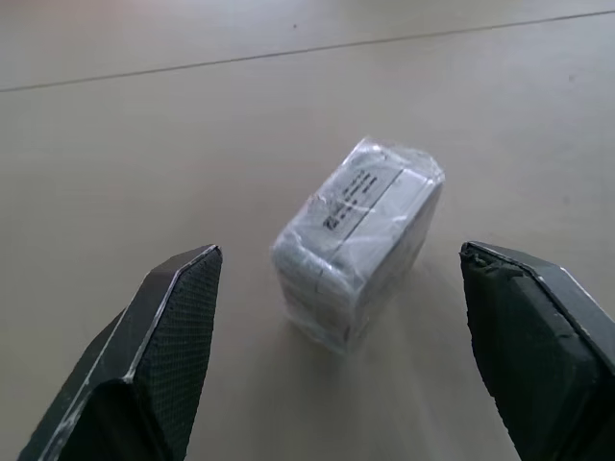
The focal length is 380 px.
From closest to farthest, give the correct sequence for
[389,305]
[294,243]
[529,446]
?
[529,446] < [294,243] < [389,305]

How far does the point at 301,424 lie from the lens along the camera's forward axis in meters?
0.10

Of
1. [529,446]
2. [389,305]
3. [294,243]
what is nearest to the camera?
[529,446]

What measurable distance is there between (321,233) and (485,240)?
59mm

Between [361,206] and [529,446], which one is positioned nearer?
[529,446]

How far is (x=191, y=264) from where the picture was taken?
8.3cm

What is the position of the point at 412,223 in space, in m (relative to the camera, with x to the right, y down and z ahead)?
(0.028, -0.001, 0.097)

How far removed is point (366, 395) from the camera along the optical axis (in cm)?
10.4

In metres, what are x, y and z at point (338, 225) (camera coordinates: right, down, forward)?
(0.009, -0.001, 0.096)

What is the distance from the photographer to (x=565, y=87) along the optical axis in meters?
0.17

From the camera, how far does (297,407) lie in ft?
0.34

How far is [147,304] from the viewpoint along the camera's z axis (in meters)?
0.07

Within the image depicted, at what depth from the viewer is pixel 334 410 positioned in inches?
4.06

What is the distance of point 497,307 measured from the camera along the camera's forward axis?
0.260ft

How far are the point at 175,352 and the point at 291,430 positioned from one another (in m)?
0.05

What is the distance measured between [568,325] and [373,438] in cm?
5.8

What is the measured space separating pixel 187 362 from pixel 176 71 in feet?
0.57

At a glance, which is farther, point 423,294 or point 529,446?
point 423,294

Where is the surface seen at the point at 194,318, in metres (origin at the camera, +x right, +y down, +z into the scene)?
(-0.023, 0.019, 0.081)

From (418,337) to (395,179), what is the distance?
46mm

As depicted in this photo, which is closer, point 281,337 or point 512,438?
point 512,438

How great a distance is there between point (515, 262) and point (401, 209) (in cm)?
3.0

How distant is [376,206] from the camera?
9.8cm
